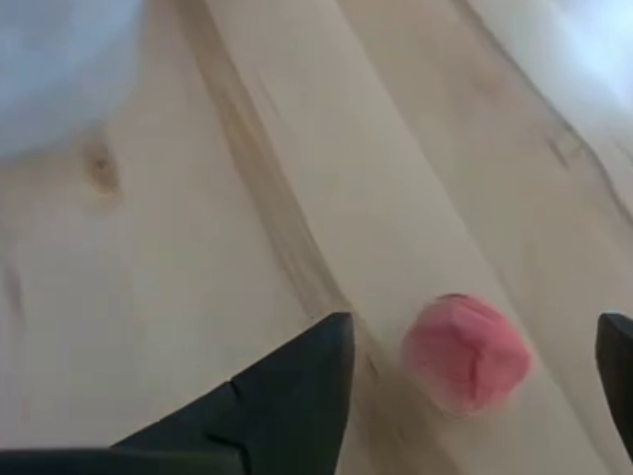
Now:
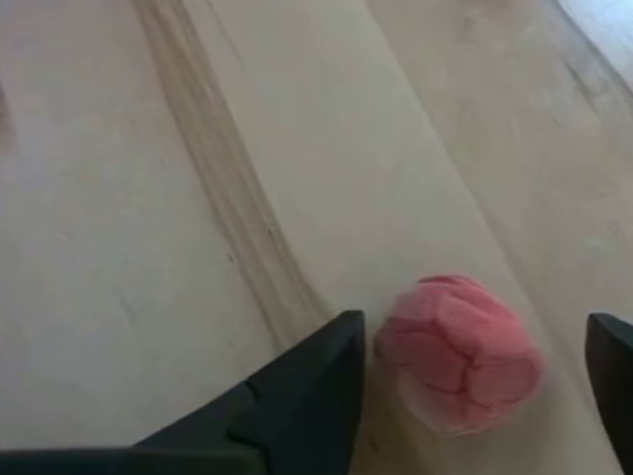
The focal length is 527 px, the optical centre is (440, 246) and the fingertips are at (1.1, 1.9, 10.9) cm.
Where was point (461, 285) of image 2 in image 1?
[468, 299]
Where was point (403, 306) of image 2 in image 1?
[424, 316]
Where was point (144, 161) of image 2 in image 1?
[221, 215]
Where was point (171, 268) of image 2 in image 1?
[243, 294]
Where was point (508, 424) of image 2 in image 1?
[506, 404]
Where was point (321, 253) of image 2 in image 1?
[357, 278]
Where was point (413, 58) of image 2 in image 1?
[426, 133]
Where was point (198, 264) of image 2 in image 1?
[264, 291]
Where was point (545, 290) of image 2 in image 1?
[532, 307]
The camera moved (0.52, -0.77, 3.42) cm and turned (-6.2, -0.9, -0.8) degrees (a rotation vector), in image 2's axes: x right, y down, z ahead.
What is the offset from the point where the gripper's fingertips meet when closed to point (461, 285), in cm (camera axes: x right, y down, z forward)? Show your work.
Match in image 1: (468, 299)
Lens distortion: small
Without the rotation = (468, 299) rotated by (6.2, 0.9, 0.8) degrees = (476, 242)
Disparity in y = 242 - 285 = -43 px
Pixels from centre = 242 - 246 = -4 px
Depth = (focal length * move down - pixels from centre * move ahead) / disparity = (527 * (-0.77) - (-4) * 3.42) / (-43) = (-405.79 - (-13.68)) / (-43) = -392.11 / (-43) = 9.1 cm
Right of the camera = (x - centre x) * depth / focal length = (461 - 440) * 9.1 / 527 = 0.4 cm
Down from the camera = (y - centre y) * depth / focal length = (285 - 246) * 9.1 / 527 = 0.7 cm
From the fingertips = (right, down, depth) - fingertips = (0.4, 0.7, 9.1) - (1.1, 1.9, 10.9) = (-0.7, -1.2, -1.8) cm
Between the fingers? maybe
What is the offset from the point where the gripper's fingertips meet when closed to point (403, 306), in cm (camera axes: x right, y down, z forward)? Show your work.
Match in image 1: (424, 316)
Lens distortion: small
Without the rotation = (424, 316) rotated by (6.2, 0.9, 0.8) degrees = (432, 258)
Disparity in y = 258 - 306 = -48 px
Pixels from centre = 258 - 246 = 12 px
Depth = (focal length * move down - pixels from centre * move ahead) / disparity = (527 * (-0.77) - 12 * 3.42) / (-48) = (-405.79 - 41.04) / (-48) = -446.83 / (-48) = 9.3 cm
Right of the camera = (x - centre x) * depth / focal length = (403 - 440) * 9.3 / 527 = -0.7 cm
Down from the camera = (y - centre y) * depth / focal length = (306 - 246) * 9.3 / 527 = 1.1 cm
From the fingertips = (right, down, depth) - fingertips = (-0.7, 1.1, 9.3) - (1.1, 1.9, 10.9) = (-1.8, -0.8, -1.6) cm
Between the fingers? maybe
